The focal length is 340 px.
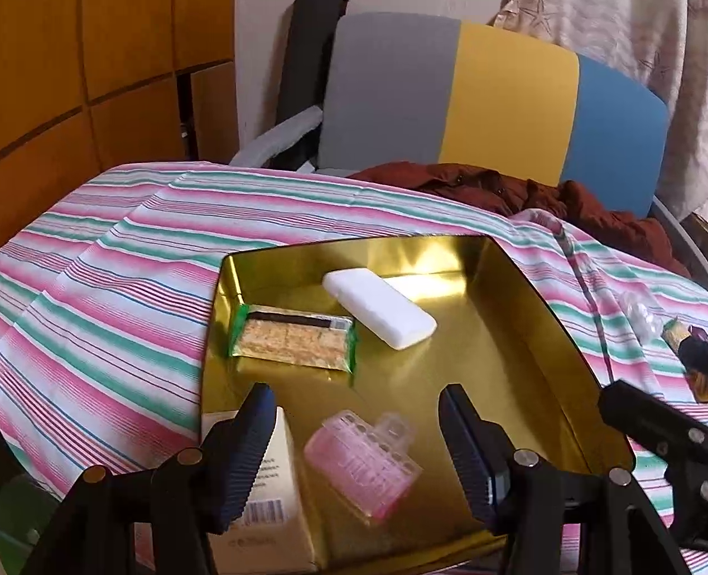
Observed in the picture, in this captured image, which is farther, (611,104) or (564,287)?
(611,104)

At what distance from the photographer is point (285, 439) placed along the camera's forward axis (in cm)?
17.0

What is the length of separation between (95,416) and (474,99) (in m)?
1.057

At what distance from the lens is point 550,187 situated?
819 millimetres

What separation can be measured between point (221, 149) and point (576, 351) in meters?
1.412

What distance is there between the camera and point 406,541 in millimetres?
172

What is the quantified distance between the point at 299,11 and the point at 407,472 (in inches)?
50.69

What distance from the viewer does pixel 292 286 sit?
338 mm

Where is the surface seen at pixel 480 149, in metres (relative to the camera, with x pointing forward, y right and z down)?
(0.894, 0.367, -0.405)

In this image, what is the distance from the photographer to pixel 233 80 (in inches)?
47.14

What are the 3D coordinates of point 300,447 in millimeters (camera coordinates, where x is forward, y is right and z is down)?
(221, -38, 112)

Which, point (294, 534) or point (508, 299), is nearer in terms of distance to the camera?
point (294, 534)

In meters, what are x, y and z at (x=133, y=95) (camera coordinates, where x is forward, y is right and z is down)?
(0.725, -0.638, -0.560)

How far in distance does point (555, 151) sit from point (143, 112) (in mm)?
1232

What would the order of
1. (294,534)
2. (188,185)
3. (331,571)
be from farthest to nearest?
(188,185)
(331,571)
(294,534)

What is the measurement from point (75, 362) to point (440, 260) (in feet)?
1.297

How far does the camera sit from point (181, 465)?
0.068 meters

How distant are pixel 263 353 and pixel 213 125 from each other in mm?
1228

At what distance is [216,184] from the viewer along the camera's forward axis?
0.524 meters

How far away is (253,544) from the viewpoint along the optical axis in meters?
0.126

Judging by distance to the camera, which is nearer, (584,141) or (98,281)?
(98,281)

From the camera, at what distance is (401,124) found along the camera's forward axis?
0.926m

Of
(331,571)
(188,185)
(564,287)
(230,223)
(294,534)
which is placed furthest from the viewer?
(188,185)
